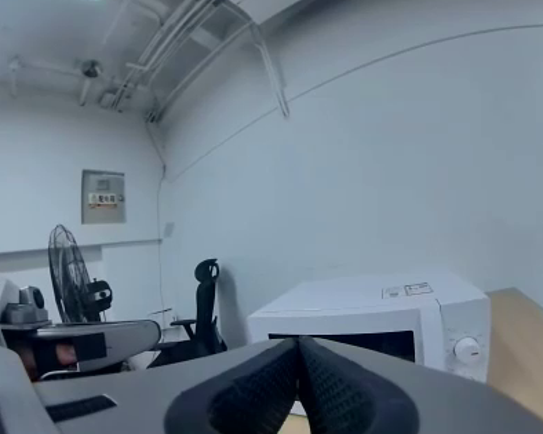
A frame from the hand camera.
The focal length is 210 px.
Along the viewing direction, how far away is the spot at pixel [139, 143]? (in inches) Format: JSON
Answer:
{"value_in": 94.8}
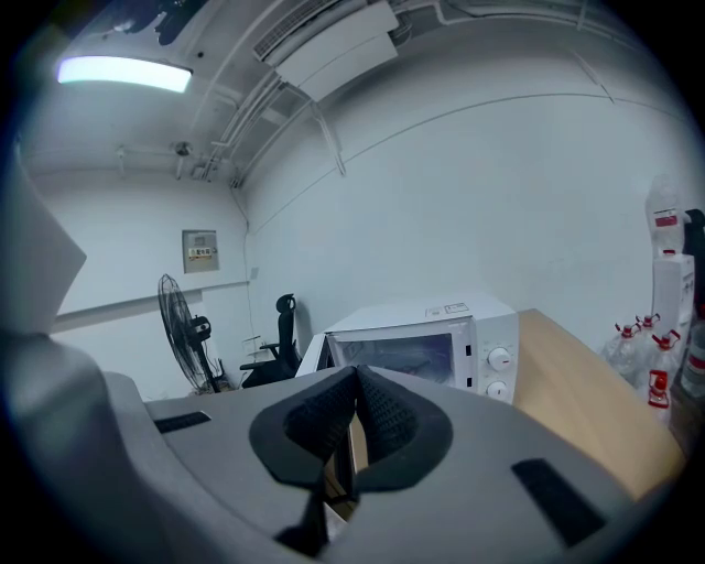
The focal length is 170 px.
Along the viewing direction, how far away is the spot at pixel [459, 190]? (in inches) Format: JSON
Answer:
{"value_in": 35.7}
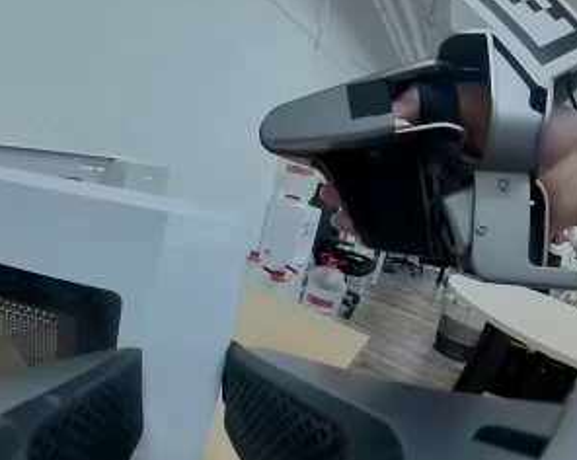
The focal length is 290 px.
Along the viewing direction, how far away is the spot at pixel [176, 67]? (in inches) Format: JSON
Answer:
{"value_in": 49.6}
